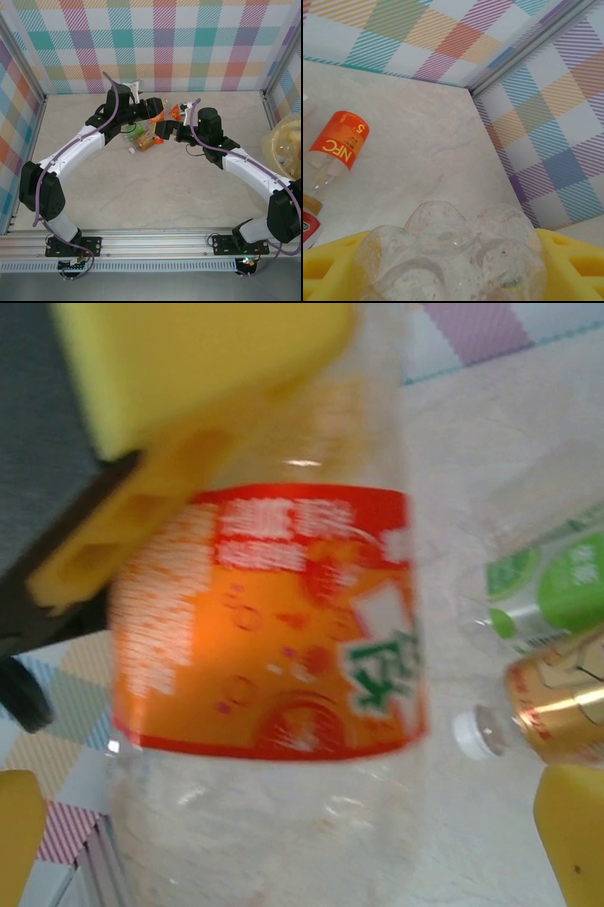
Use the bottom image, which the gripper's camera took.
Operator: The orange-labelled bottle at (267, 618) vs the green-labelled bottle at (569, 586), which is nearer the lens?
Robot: Going with the orange-labelled bottle.
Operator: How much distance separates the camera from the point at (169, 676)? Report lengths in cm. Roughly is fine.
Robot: Somewhere near 7 cm.
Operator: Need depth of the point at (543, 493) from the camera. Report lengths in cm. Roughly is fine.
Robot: Its depth is about 41 cm.
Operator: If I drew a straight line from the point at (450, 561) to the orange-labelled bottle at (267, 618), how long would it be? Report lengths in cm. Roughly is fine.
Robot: 40 cm
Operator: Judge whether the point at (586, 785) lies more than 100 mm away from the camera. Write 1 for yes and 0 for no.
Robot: 0
